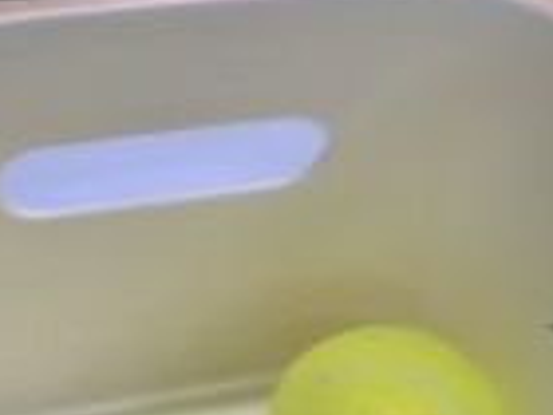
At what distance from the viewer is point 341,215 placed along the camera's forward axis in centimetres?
23.8

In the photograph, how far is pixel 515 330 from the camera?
229mm

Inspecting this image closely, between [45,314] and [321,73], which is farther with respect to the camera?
[45,314]

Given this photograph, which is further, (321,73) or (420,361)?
(420,361)

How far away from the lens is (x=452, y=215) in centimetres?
23.2

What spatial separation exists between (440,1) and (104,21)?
0.074 metres

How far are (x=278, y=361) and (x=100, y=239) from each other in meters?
0.081

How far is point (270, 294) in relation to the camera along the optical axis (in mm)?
254

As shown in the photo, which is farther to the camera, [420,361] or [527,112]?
[420,361]

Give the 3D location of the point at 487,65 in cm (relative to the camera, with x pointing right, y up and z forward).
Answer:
(4.8, 3.2, 20.4)

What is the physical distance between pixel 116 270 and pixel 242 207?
0.039m

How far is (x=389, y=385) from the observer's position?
22.1 centimetres

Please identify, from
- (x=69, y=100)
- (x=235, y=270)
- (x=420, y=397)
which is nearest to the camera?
(x=69, y=100)

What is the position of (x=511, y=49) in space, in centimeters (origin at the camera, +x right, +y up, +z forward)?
(5.2, 3.5, 19.9)

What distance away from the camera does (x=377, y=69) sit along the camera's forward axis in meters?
0.206

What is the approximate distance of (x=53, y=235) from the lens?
215 millimetres

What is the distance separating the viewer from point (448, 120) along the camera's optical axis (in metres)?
0.216

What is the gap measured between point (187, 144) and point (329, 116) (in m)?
0.140

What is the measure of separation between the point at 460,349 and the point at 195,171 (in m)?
0.136

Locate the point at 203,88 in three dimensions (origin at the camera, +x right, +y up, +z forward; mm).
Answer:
(-17, 27, 196)

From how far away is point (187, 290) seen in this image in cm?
24.5

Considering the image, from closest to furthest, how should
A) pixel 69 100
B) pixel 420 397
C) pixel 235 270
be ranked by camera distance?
pixel 69 100, pixel 420 397, pixel 235 270

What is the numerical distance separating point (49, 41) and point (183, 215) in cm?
6.5
